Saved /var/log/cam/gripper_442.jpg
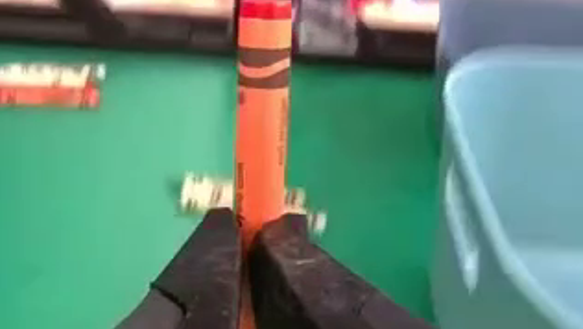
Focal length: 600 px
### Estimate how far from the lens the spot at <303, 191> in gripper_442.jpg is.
40.2cm

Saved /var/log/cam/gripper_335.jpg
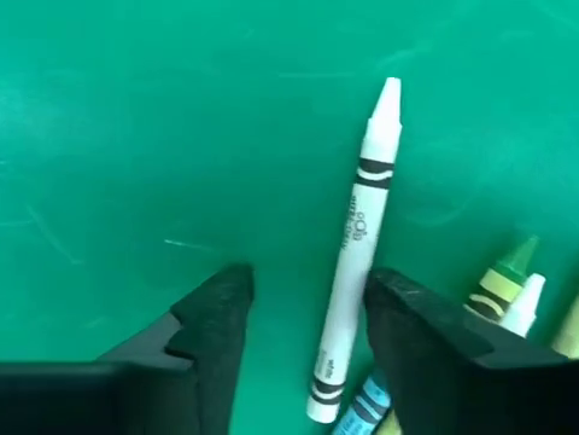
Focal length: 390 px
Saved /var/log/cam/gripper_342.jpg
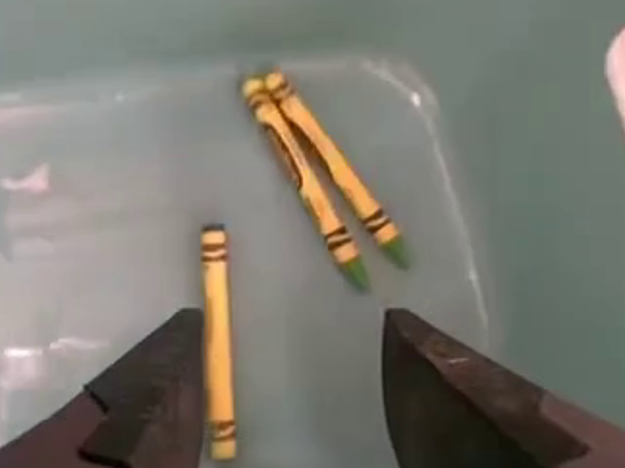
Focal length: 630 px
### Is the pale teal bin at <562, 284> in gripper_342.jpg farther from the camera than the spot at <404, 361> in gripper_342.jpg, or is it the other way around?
the pale teal bin at <562, 284> in gripper_342.jpg

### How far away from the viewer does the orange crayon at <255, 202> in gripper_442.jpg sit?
10.0cm

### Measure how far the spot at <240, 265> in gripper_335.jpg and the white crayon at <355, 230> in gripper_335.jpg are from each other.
3.2cm

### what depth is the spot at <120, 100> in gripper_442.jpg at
48.4cm

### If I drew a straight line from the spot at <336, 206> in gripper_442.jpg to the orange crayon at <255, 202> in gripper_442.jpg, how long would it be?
29.6cm

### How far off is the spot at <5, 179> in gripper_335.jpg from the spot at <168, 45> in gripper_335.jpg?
6.0cm

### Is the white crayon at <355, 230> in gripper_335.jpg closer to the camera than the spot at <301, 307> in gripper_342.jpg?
yes

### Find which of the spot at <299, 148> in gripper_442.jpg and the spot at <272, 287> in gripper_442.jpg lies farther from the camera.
the spot at <299, 148> in gripper_442.jpg

